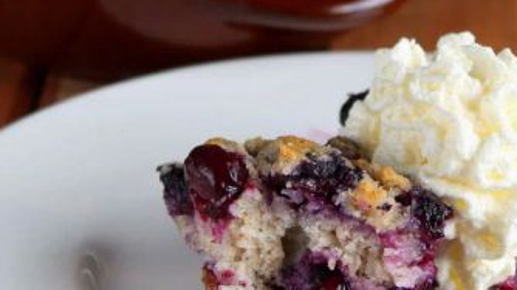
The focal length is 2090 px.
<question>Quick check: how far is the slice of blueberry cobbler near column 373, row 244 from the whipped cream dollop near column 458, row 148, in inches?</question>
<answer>1.2</answer>
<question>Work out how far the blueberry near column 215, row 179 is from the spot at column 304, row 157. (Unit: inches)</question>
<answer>0.8</answer>
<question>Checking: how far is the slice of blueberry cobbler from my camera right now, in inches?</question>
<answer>19.5</answer>
